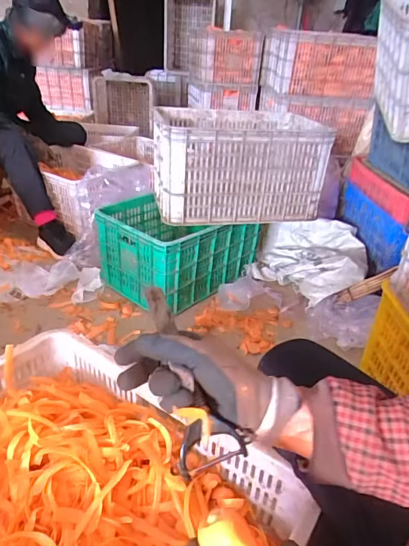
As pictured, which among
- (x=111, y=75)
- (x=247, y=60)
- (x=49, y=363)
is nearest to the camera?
(x=49, y=363)

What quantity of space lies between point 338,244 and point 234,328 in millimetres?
553

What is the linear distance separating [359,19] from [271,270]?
158.5cm

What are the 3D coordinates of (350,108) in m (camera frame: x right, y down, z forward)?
(0.704, -0.793, 1.912)

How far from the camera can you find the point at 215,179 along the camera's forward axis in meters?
1.143

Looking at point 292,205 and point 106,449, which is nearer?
point 106,449

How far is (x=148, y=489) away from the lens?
550mm

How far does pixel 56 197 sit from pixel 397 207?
1211mm

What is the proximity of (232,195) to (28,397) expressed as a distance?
2.585 feet

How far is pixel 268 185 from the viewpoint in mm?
1195

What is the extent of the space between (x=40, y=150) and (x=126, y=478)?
1428 millimetres

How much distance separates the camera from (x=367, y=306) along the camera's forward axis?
1194 mm

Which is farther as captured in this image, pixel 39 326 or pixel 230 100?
pixel 230 100

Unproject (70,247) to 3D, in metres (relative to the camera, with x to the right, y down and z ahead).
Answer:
(-0.482, -0.090, 1.430)

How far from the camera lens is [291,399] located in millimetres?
354

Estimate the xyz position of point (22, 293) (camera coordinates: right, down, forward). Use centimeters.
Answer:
(-57.3, 6.6, 124.8)

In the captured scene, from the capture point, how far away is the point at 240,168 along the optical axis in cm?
115.1

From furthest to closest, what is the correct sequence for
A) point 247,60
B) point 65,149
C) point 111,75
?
point 111,75, point 247,60, point 65,149

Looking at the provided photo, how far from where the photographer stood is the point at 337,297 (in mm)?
1227

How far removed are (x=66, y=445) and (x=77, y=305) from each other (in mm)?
688

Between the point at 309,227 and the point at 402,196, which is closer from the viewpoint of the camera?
the point at 402,196

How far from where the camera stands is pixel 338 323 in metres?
1.142

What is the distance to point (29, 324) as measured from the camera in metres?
1.117
